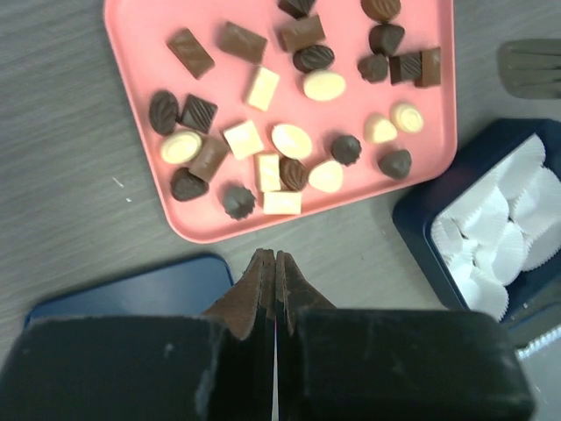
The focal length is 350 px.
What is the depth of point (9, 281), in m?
0.290
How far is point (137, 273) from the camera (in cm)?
31.9
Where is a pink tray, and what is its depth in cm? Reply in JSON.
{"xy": [141, 25], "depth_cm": 26.5}
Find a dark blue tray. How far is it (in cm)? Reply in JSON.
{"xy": [415, 212], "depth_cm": 34.9}
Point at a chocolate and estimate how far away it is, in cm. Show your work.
Position in the image: (184, 44)
Opposite edges: (180, 62), (200, 45)
Size in pixels = sqrt((200 - 180)^2 + (62 - 45)^2) = 26 px
Actual size ≈ 2.1 cm
Distance = focal length * actual size / size in pixels = 350 * 2.1 / 26 = 28.3 cm
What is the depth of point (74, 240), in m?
0.297
